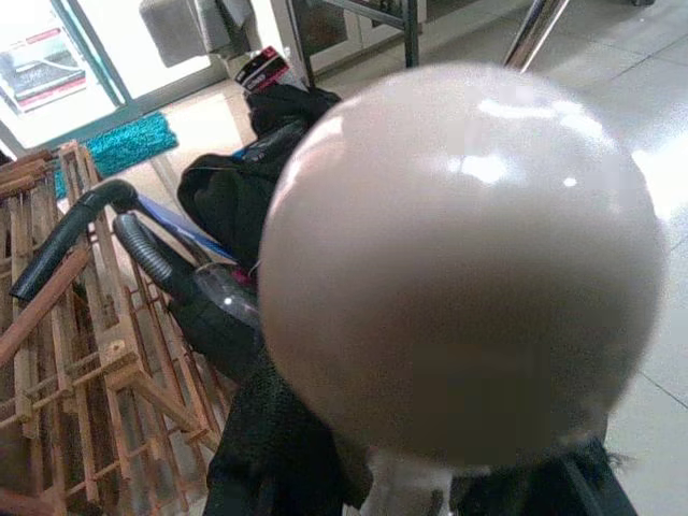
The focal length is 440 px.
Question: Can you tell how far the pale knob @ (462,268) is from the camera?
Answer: 4.9 centimetres

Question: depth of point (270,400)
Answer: 6.3 centimetres

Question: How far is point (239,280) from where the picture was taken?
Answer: 78.5 centimetres

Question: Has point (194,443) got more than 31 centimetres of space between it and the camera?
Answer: yep

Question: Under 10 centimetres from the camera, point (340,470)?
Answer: yep

